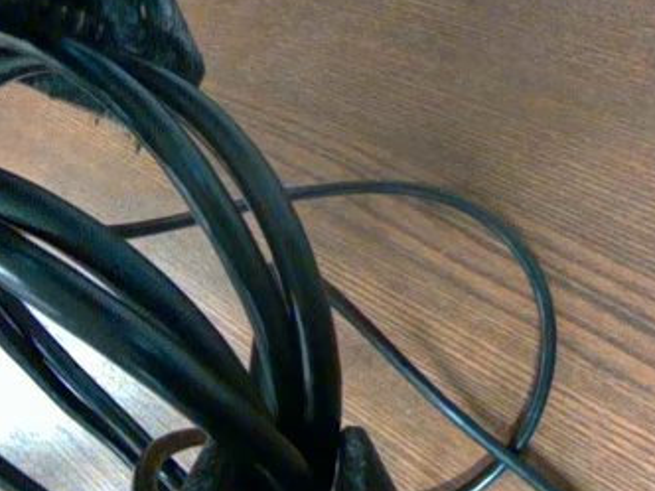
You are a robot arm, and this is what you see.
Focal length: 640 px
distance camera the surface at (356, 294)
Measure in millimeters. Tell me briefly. The distance between the lens and the surface at (356, 294) is 280 millimeters.
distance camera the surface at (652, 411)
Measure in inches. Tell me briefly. The surface at (652, 411) has a depth from the camera of 9 inches.
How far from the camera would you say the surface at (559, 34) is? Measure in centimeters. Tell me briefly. The estimated depth of the surface at (559, 34) from the camera is 27 centimeters.
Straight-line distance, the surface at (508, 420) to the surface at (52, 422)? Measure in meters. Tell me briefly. The distance of the surface at (508, 420) from the surface at (52, 422) is about 0.24 meters.
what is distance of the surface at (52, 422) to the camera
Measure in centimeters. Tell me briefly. Relative to the camera, the surface at (52, 422) sits at a depth of 34 centimeters.
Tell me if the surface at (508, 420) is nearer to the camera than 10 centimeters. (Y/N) N
